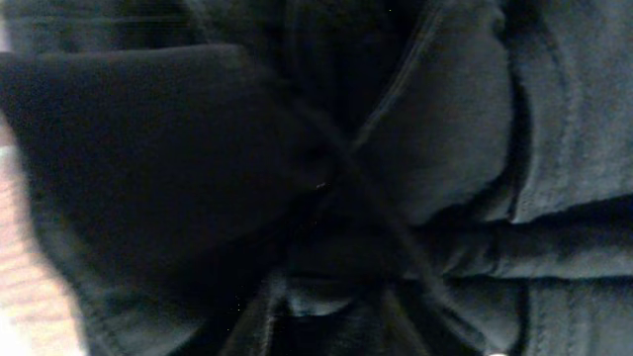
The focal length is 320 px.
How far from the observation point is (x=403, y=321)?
2.60 inches

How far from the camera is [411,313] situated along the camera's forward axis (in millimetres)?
69

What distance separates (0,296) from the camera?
0.395ft

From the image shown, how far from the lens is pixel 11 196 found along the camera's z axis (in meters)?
0.12

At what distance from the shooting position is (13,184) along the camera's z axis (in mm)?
127

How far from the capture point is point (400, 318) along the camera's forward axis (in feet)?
0.22

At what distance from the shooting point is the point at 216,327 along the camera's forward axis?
0.07 meters

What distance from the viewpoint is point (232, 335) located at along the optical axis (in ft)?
0.21

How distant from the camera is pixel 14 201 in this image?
0.411ft
